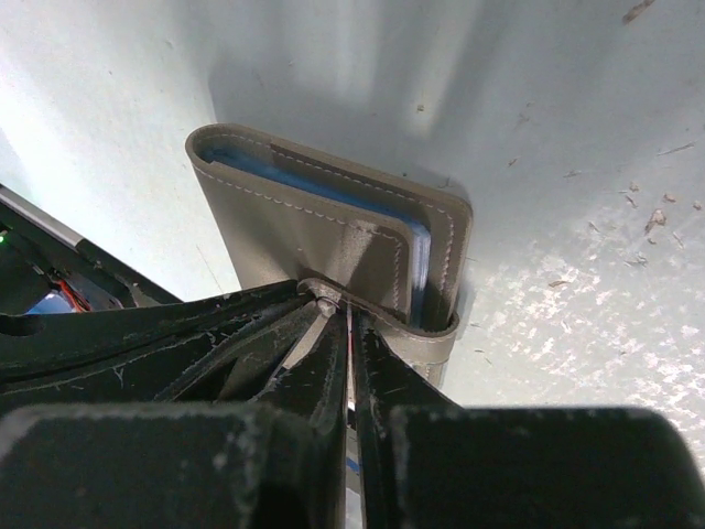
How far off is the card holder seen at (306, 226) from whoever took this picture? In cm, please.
12 centimetres
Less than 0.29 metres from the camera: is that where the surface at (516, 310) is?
yes
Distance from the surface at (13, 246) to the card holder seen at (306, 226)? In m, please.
0.29 metres
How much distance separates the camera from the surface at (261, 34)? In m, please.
0.10 metres
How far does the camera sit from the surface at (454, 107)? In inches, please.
3 inches
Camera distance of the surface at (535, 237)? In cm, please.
10 centimetres
